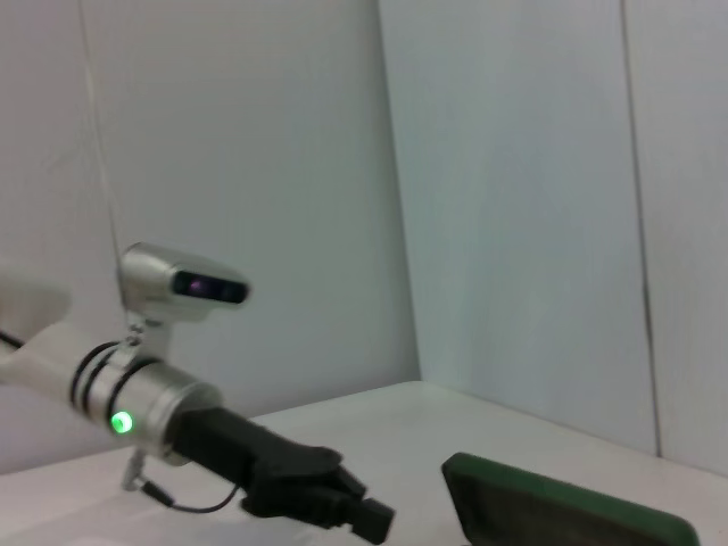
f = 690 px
Q1. Does the spot at pixel <291, 57> lie farther from the camera than the spot at pixel <656, 96>?
[a] No [b] Yes
A1. [b] Yes

Q2. is the camera less than 500 mm away from the spot at pixel <413, 254>
[a] No [b] Yes
A2. [a] No

Q3. The spot at pixel <478, 223> is how far from the camera?
[a] 1084 mm [b] 1520 mm [c] 773 mm [d] 552 mm
A3. [c] 773 mm

Q4. Could you work out the distance between the spot at pixel <497, 74> and the spot at pixel <598, 341>?
[a] 110 mm [b] 177 mm [c] 286 mm
A4. [c] 286 mm

Q5. Between the spot at pixel <378, 405> and the spot at pixel <598, 341>, which is nearer the lens?
[a] the spot at pixel <598, 341> [b] the spot at pixel <378, 405>
A5. [a] the spot at pixel <598, 341>

Q6. Kindly provide the distance between the spot at pixel <656, 96> and the spot at pixel <378, 405>.
[a] 228 mm [b] 474 mm
A6. [b] 474 mm

Q7. If you stretched a string from the spot at pixel <413, 254> straight to the spot at pixel <478, 223>, how long would it be?
[a] 108 mm [b] 153 mm
A7. [b] 153 mm

Q8. is the spot at pixel <497, 74> further away than 460 mm from cam
[a] No [b] Yes
A8. [b] Yes

